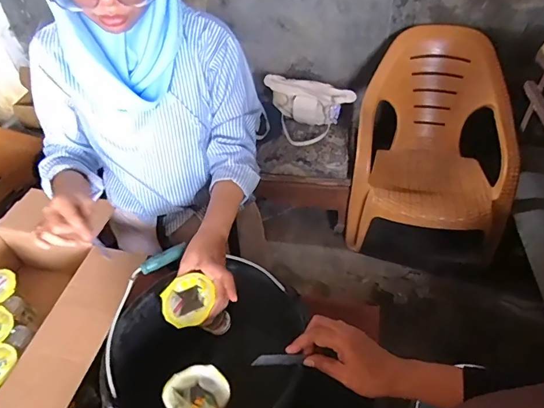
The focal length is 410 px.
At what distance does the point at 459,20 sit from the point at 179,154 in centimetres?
155.5

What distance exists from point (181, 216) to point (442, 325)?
1.151 m

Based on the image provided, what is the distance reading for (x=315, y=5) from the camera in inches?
65.65

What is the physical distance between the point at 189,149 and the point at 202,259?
0.251 metres

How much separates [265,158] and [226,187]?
3.089 feet

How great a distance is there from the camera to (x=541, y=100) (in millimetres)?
1445

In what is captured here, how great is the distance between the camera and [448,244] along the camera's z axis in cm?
154.6

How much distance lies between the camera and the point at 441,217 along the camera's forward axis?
147.6cm

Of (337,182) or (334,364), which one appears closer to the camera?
(334,364)

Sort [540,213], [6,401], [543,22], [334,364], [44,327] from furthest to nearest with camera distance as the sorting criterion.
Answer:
[543,22], [540,213], [44,327], [6,401], [334,364]

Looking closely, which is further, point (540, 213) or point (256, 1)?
point (256, 1)

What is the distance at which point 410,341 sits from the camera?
1.517 meters

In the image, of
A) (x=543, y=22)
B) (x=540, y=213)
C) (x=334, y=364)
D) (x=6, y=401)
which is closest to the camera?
(x=334, y=364)

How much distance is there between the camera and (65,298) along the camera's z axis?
755 mm

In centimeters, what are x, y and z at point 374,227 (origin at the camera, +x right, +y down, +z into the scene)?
(40.0, 9.2, 160.1)

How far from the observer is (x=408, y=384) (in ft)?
1.568

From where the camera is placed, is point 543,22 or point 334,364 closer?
point 334,364

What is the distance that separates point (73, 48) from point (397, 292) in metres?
1.390

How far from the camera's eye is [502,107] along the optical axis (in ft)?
5.314

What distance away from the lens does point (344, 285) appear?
1663 mm

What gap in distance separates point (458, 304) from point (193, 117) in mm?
1311

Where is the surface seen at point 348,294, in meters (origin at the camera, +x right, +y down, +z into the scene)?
(0.305, 0.358, 1.643)

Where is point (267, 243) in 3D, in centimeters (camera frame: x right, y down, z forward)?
(-1.7, 16.3, 169.6)
